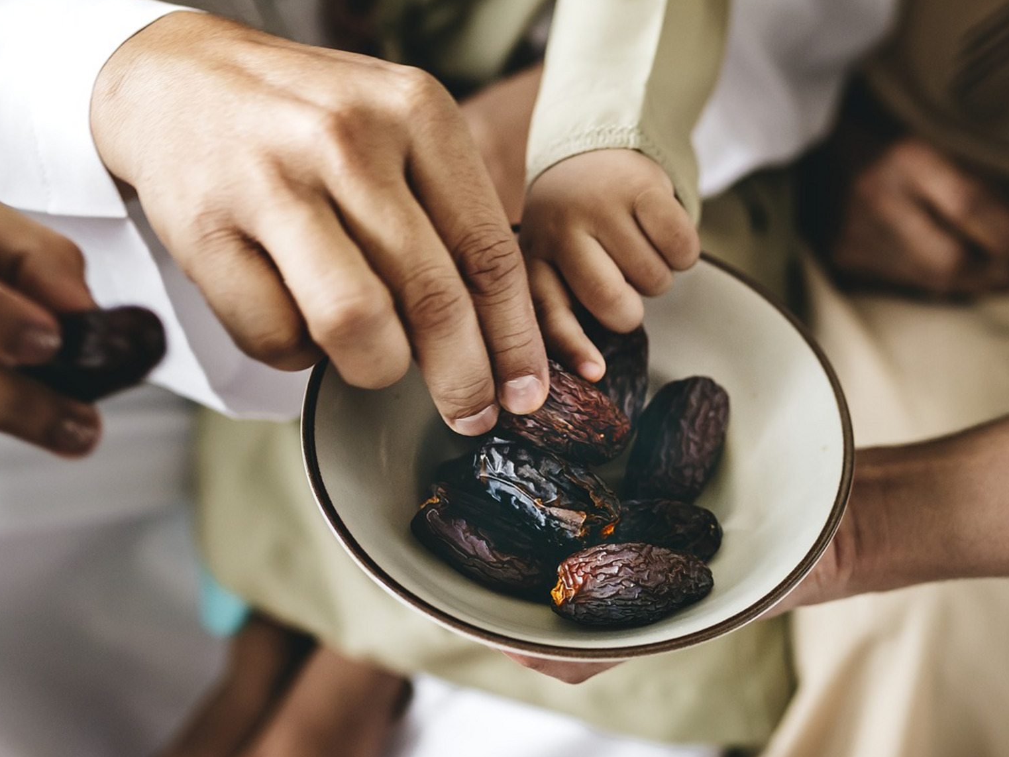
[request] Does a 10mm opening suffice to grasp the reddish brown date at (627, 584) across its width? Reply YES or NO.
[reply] NO
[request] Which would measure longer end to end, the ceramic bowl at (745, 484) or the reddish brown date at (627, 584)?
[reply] the ceramic bowl
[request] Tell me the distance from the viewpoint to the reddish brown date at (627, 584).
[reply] approx. 312mm
